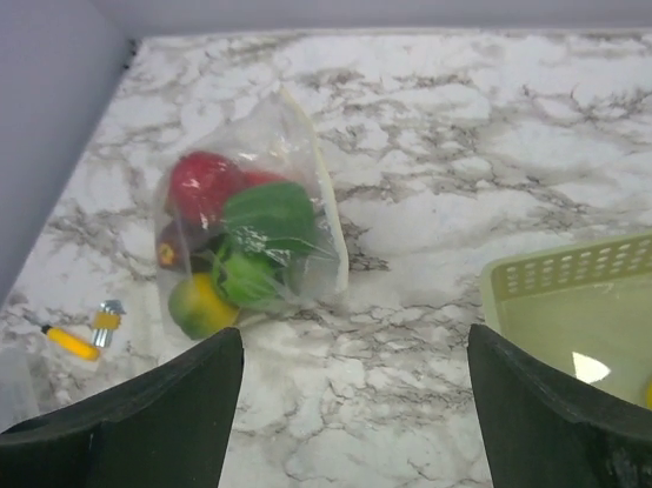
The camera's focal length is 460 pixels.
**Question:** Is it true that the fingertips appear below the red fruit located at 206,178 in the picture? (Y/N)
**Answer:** Y.

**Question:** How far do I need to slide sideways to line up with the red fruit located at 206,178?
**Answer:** That's 15.4 cm left.

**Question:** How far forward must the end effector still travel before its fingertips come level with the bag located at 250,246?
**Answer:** 21.3 cm forward.

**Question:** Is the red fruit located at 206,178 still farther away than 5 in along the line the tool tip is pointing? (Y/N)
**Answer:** Y

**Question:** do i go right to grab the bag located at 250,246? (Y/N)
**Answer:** N

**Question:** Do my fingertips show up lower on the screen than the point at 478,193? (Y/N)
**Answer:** Y.

